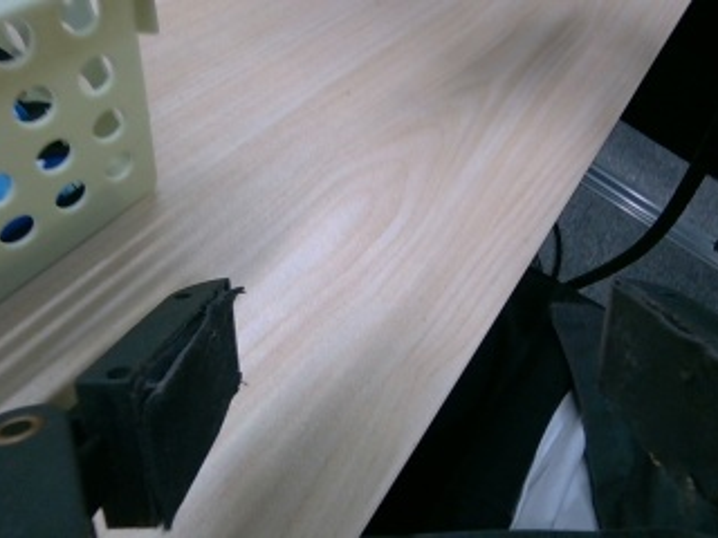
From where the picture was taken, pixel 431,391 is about 0.146 m away.
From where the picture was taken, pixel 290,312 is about 0.149 m away.
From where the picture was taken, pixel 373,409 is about 0.139 m away.
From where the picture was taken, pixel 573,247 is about 1.059 m away.
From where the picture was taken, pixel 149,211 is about 0.157 m away.
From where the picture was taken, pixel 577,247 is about 1.061 m away.
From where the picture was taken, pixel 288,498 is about 0.123 m away.
